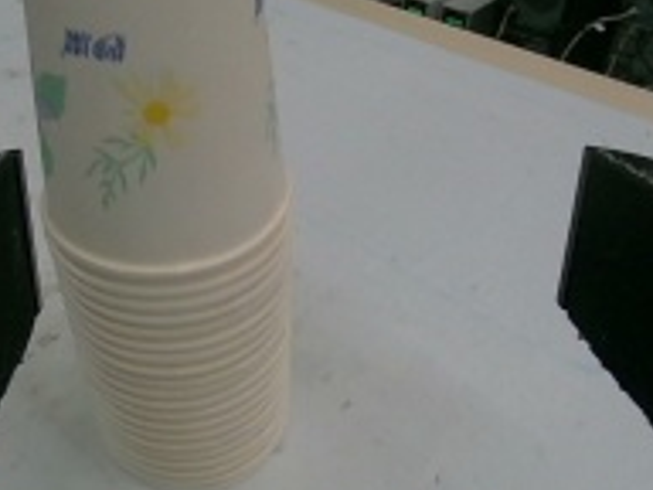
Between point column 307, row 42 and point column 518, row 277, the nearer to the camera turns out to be point column 518, row 277.
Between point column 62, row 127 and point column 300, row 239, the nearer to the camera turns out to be point column 62, row 127.
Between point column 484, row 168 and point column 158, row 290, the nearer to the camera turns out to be point column 158, row 290.
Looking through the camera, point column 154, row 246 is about 7.2in away.
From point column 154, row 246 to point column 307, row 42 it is 14.5in.
